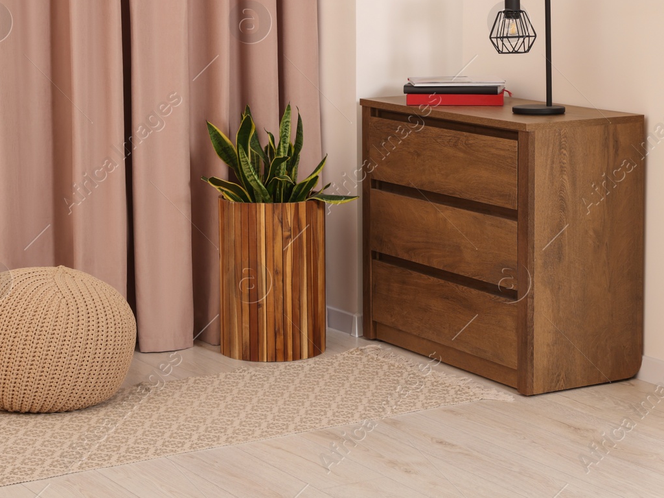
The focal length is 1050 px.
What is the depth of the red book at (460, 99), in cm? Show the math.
Edges: (405, 99), (503, 100)
Real size: about 29.6 cm
Size in the image = sqrt((503 - 405)^2 + (100 - 99)^2) = 98 px
Distance = focal length * real size / size in the image = 1050 * 29.6 / 98 = 317.1 cm
